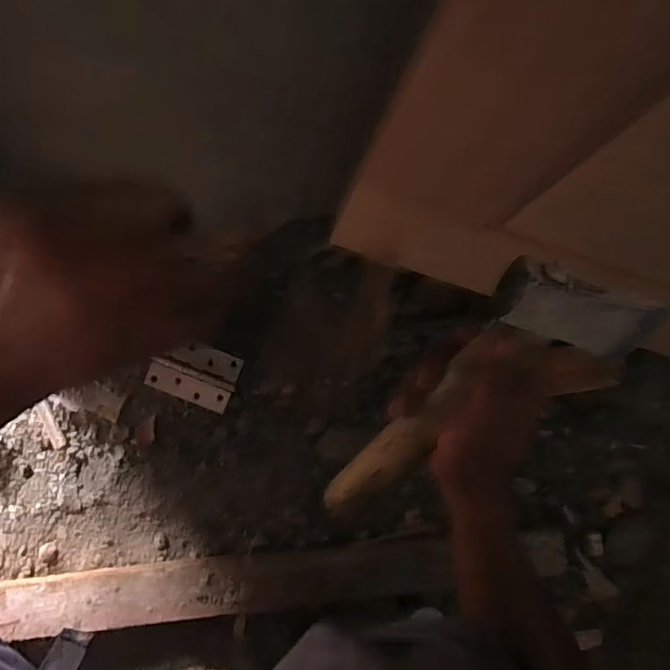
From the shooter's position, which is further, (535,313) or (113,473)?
(113,473)

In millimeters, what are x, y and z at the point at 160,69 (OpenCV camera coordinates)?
(-156, -233, 462)

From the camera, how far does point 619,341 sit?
0.895 ft

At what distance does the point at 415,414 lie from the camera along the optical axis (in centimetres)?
32.5

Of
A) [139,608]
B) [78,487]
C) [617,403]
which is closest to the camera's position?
[139,608]

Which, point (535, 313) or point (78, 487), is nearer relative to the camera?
point (535, 313)

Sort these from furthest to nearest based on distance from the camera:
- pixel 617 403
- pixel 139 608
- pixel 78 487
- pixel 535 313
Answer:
pixel 617 403, pixel 78 487, pixel 139 608, pixel 535 313

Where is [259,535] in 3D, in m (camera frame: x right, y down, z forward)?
(-0.091, 0.245, 0.577)

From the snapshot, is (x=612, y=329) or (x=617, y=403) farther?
(x=617, y=403)

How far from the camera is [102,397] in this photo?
1.840 ft

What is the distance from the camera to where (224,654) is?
1.768ft

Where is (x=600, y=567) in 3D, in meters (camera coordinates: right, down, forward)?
(0.334, 0.296, 0.606)

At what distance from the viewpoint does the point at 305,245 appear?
0.606 meters

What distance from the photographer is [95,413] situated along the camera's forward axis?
564 millimetres

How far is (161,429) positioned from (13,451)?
173mm

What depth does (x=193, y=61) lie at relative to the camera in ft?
1.570

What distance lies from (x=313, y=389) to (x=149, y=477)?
0.223 meters

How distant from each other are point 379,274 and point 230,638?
468mm

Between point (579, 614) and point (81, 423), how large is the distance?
652mm

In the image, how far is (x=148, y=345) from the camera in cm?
57.6

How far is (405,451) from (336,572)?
27.1 centimetres

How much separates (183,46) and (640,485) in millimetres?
703

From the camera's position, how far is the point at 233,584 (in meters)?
0.525
